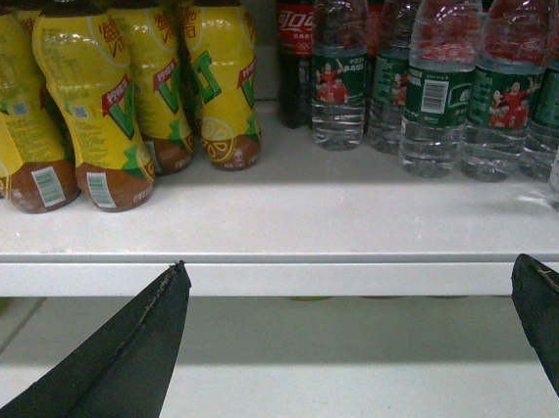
Robot, how far are your fingertips from the red-label cola bottle at (296,46)?
(A) 17.0 inches
(B) 35.0 inches
(C) 8.3 inches
(A) 17.0 inches

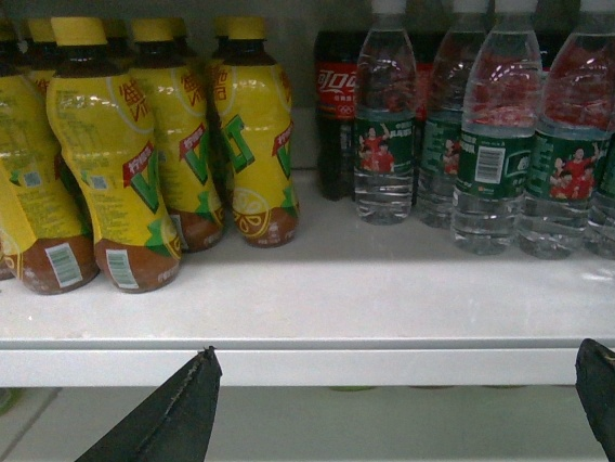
Robot, how far are your fingertips from the dark cola bottle at (337,120)?
(A) 24.6 inches
(B) 35.5 inches
(C) 11.9 inches
(D) 17.1 inches
(D) 17.1 inches

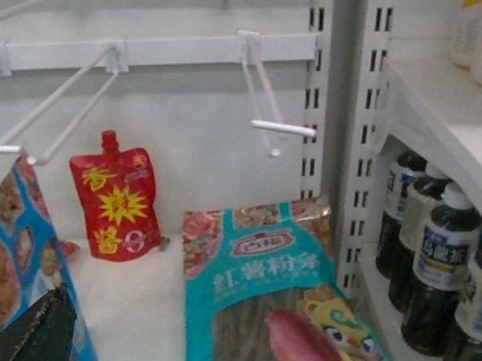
Robot, how far are your fingertips from the teal packet at (295,352)?
(A) 29.1 inches
(B) 92.9 inches
(C) 52.0 inches
(D) 16.3 inches
(D) 16.3 inches

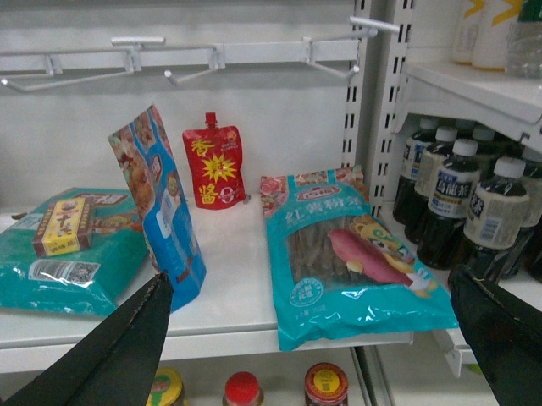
Robot, how far are your fingertips from the blue bag at (160,207)?
(A) 22.9 inches
(B) 45.2 inches
(C) 11.5 inches
(C) 11.5 inches

